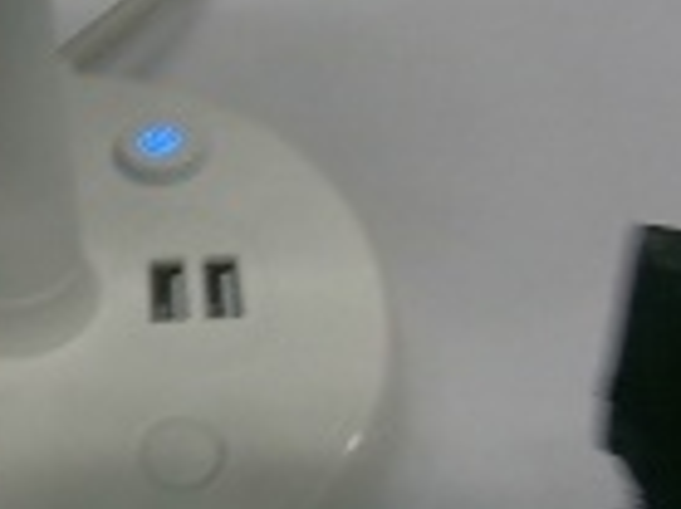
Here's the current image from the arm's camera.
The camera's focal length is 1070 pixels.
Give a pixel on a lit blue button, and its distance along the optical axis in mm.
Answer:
column 164, row 144, 192 mm
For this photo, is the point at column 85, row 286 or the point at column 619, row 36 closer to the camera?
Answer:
the point at column 85, row 286
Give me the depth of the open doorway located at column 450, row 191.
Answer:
open doorway not found
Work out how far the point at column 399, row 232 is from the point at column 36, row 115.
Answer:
~107 mm
